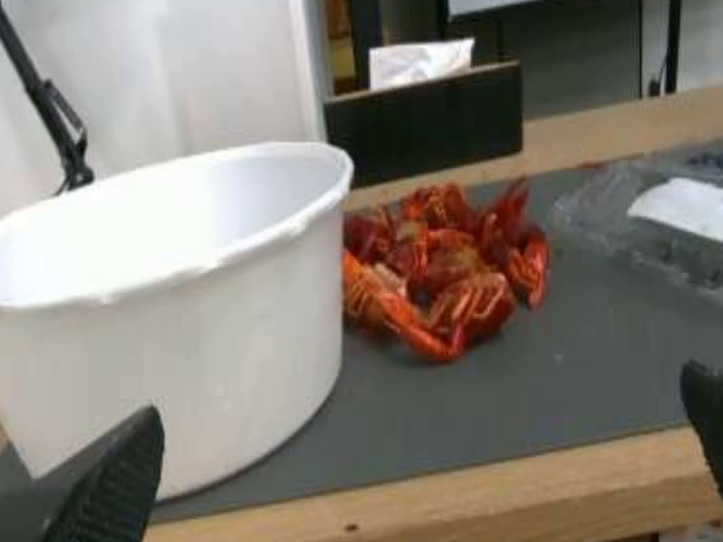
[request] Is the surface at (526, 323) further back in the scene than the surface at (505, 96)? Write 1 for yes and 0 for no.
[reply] 0
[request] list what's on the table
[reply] white tub, pile of crayfish, clear plastic packaging, grey mat
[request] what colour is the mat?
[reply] The mat is dark grey.
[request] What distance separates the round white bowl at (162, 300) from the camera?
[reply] 258 mm
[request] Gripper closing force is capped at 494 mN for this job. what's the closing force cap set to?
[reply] 494 mN
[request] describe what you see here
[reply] A gripper's black fingertips are in front of a wooden table where several items sit on a flat work surface.
